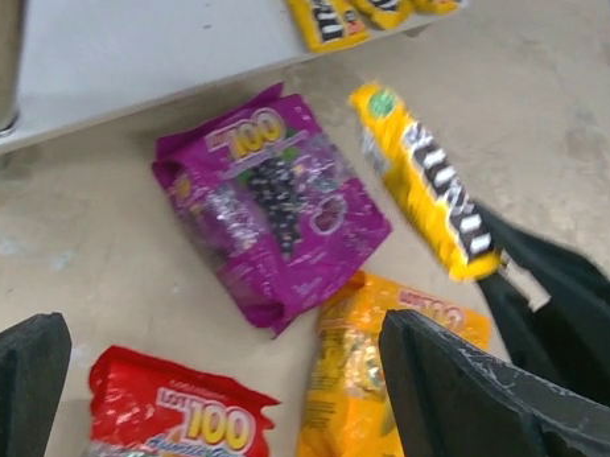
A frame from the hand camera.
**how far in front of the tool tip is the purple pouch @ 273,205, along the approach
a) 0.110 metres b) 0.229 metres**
b)

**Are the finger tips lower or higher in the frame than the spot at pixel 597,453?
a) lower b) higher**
b)

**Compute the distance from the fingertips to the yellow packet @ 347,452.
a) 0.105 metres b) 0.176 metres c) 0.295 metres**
c)

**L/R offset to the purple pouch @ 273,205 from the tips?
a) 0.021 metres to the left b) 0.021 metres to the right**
b)

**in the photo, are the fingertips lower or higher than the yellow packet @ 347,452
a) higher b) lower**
a)

